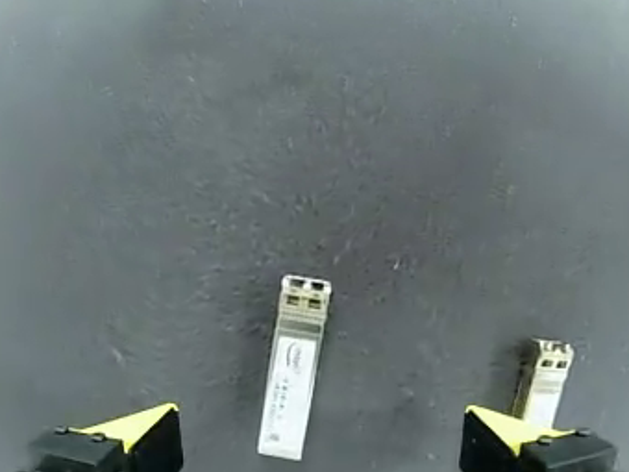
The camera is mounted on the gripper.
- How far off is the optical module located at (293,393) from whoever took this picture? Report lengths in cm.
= 10.8
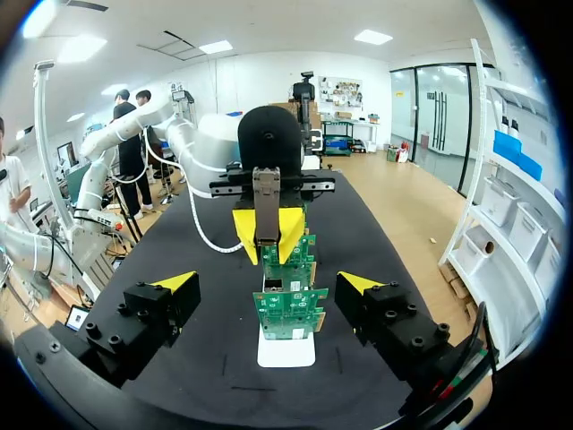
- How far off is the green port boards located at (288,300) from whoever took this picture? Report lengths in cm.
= 15.2
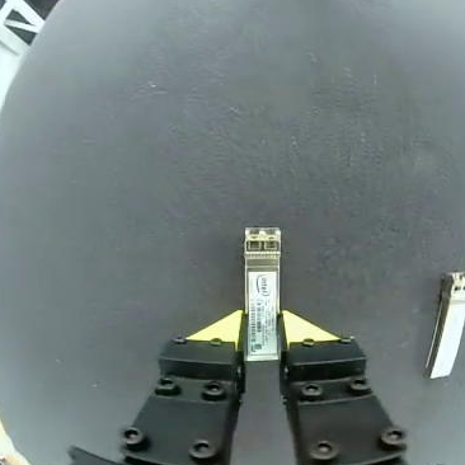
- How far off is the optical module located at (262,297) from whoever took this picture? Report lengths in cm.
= 10.9
